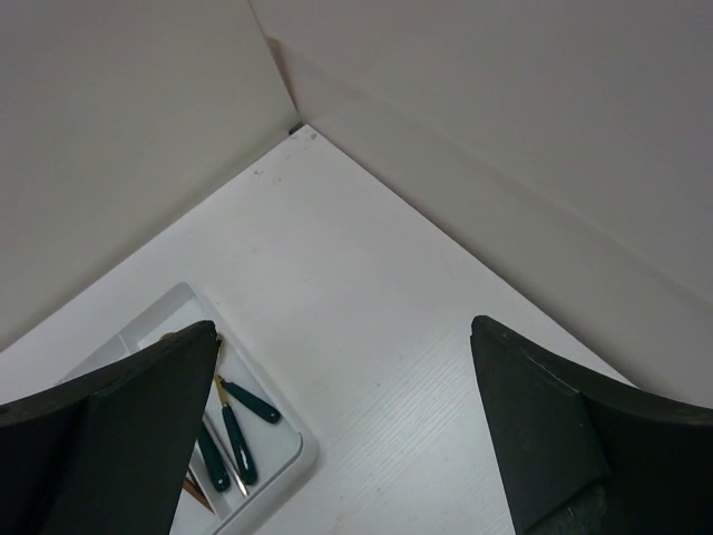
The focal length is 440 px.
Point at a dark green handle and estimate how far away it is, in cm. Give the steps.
Position in the image: (243, 457)
Endpoints: (226, 407), (252, 484)
Apparent size = sqrt((252 - 226)^2 + (484 - 407)^2) = 81 px
Actual size ≈ 8.2 cm
Depth = focal length * actual size / apparent size = 440 * 8.2 / 81 = 44.5 cm
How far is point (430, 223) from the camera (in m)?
0.538
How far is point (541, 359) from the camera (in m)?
0.102
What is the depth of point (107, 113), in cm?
50.6
